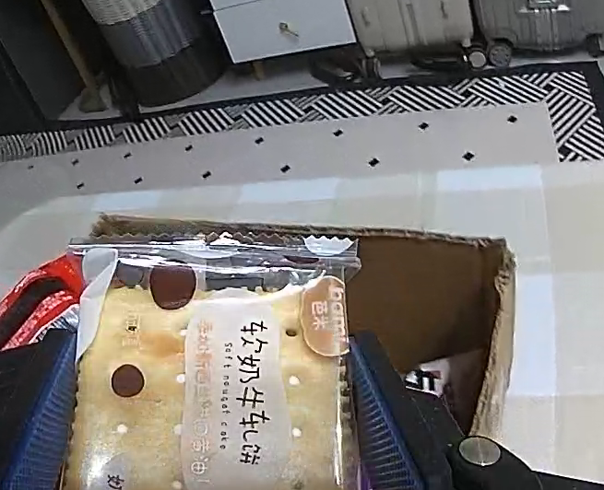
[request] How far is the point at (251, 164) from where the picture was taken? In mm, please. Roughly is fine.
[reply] 1268
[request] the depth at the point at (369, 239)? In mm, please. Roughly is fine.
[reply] 215
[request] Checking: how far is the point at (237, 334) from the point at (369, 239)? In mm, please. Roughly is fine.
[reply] 103
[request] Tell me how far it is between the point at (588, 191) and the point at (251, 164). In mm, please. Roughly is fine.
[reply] 993
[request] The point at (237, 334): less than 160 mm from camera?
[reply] Yes.
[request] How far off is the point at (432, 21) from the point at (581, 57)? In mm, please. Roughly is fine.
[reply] 388
